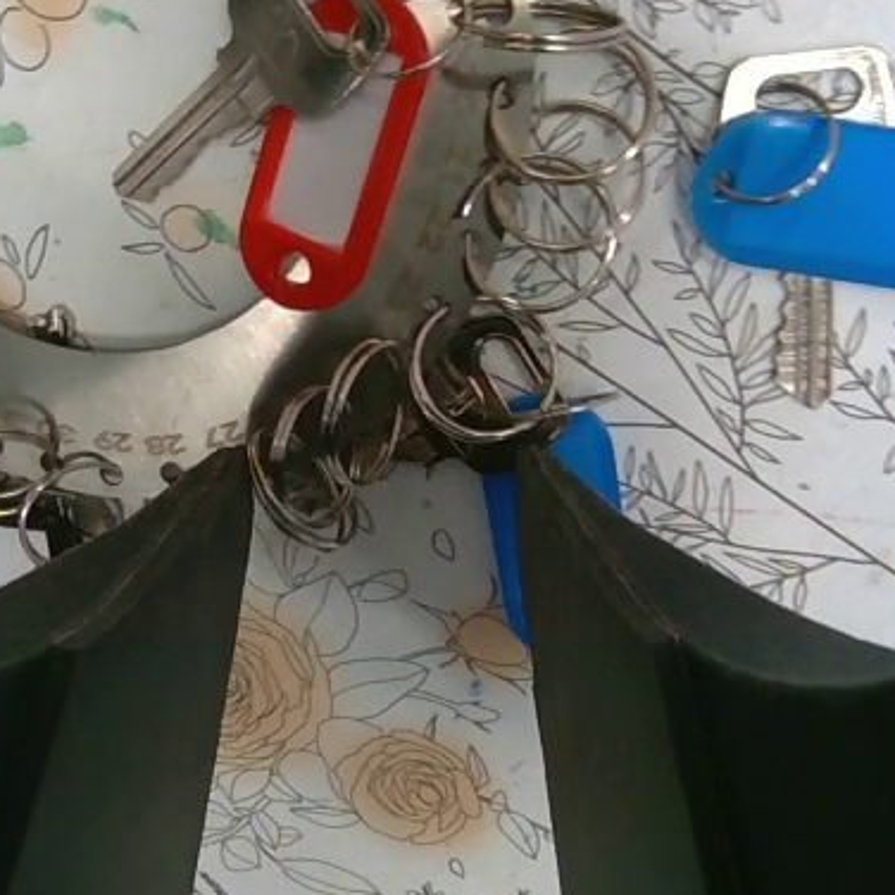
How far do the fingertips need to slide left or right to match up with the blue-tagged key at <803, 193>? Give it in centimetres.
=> Right by 5.9 cm
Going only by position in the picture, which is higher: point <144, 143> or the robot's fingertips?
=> Point <144, 143>
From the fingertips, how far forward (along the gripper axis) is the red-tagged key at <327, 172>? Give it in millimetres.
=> 30 mm
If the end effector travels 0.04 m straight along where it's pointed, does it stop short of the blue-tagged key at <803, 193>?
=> No
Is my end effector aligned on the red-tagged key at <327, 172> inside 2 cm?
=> No
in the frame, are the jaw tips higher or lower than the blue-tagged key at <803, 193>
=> Lower
